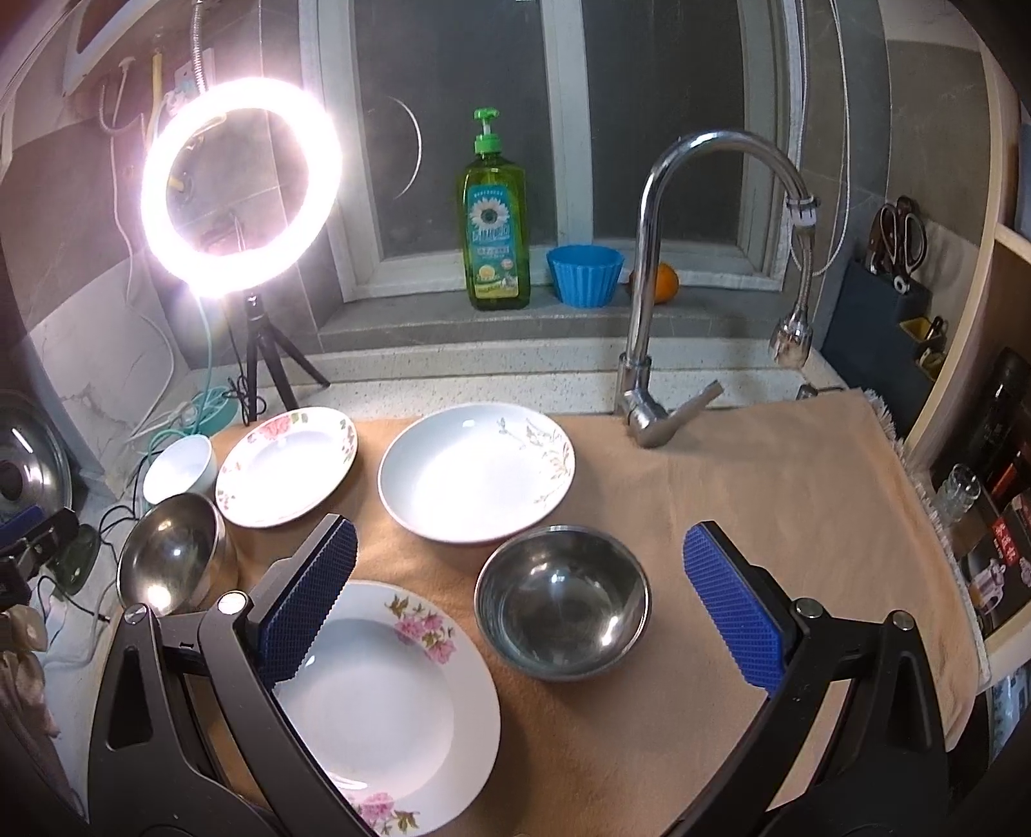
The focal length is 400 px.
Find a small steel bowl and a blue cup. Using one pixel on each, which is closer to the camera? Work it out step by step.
Small steel bowl: at (562, 602), depth: about 25.7 cm
Blue cup: at (585, 274), depth: about 50.3 cm
Depths: 25.7 < 50.3
Closer to the camera: small steel bowl
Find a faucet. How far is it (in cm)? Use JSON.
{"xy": [651, 276], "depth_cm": 33.7}
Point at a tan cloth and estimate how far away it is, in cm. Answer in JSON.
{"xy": [740, 489], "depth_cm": 33.7}
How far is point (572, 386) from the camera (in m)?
0.55
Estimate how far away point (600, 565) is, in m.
0.26
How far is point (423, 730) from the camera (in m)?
0.19
